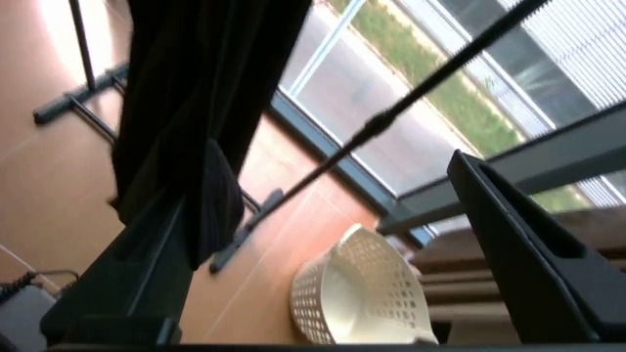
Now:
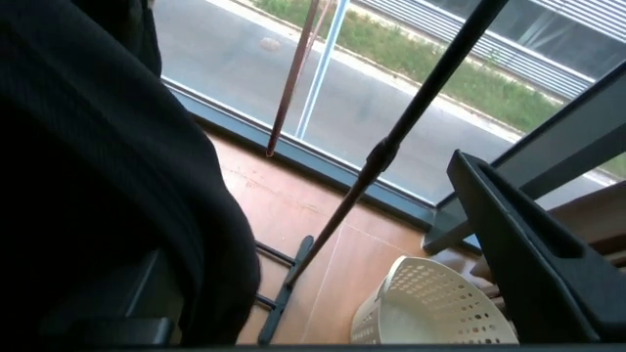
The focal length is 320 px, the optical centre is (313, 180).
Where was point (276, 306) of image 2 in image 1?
[234, 240]
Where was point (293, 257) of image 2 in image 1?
[260, 203]
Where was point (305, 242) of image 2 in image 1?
[274, 193]
